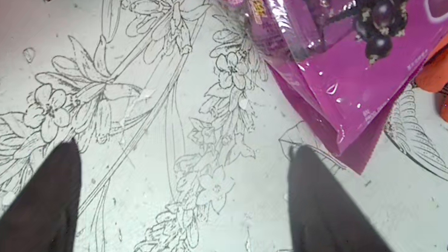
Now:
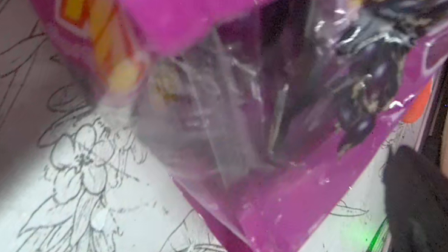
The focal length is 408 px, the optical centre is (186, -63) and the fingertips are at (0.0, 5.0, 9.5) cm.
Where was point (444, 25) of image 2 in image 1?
out of view
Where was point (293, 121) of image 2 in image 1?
[327, 26]
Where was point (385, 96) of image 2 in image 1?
[396, 27]
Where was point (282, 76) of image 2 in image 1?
[313, 0]
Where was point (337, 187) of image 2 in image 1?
[380, 88]
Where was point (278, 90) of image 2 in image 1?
[313, 7]
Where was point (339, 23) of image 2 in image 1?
out of view
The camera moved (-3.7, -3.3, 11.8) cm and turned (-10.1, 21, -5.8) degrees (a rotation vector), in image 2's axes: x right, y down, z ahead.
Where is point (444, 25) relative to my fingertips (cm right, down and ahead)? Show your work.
In image 1: out of view, so can't triangulate
Depth by eye: about 11.7 cm
Right of the camera = (x - centre x) * depth / focal length = (444 - 186) * 11.7 / 408 = 7.4 cm
Down from the camera = (y - centre y) * depth / focal length = (25 - (-63)) * 11.7 / 408 = 2.5 cm
Offset = (right, down, depth) - fingertips = (7.4, 2.5, 11.7) - (0.0, 5.0, 9.5) = (7.4, -2.5, 2.2) cm
Would closing now pinch that exact spot? no
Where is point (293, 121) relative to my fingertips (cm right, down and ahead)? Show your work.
In image 1: (327, 26)
Lens distortion: small
With the camera's turn undone = (327, 26) rotated by (10.1, -21, 5.8) degrees = (165, -45)
Parallax in y = -45 - 121 = -166 px
Pixels from centre = -45 - (-63) = 18 px
Depth = (focal length * move down - pixels from centre * move ahead) / parallax = (408 * (-3.3) - 18 * 11.8) / (-166) = (-1346.4 - 212.4) / (-166) = -1558.8 / (-166) = 9.4 cm
Right of the camera: about 2.5 cm
Down from the camera: about 4.0 cm
Offset = (right, down, depth) - fingertips = (2.5, 4.0, 9.4) - (0.0, 5.0, 9.5) = (2.5, -1.0, -0.1) cm
Would closing now pinch that exact spot? maybe
